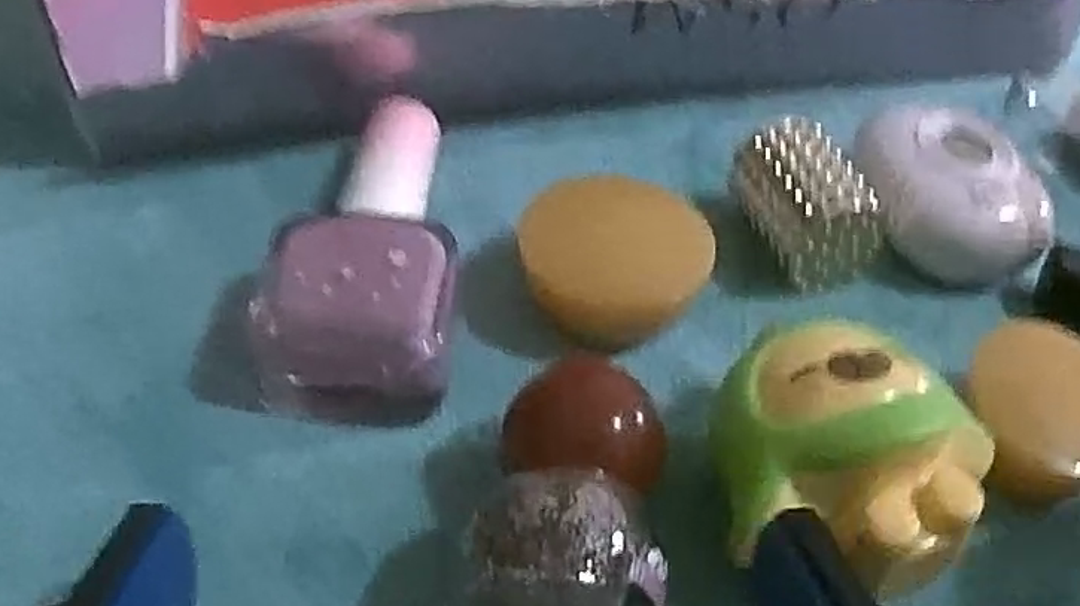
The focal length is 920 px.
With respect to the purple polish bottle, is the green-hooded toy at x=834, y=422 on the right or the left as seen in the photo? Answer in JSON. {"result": "right"}
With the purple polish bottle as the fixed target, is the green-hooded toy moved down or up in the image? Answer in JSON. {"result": "up"}
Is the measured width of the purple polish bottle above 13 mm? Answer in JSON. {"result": true}
